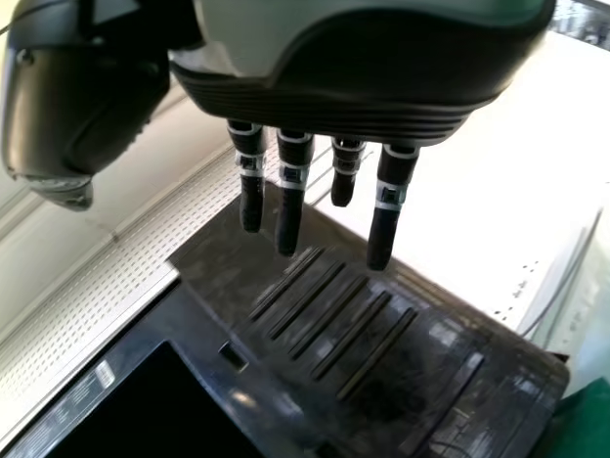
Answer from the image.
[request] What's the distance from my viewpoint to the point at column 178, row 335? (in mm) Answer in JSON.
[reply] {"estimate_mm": 241}
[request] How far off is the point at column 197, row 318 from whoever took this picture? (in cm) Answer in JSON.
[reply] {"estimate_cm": 24.6}
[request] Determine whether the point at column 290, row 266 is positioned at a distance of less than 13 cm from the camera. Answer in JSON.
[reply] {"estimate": false}
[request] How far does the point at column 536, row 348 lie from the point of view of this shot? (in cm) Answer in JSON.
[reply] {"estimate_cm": 15.4}
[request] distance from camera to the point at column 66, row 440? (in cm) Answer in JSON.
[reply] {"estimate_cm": 19.7}
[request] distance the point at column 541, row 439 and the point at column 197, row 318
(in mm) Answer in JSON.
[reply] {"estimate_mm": 224}
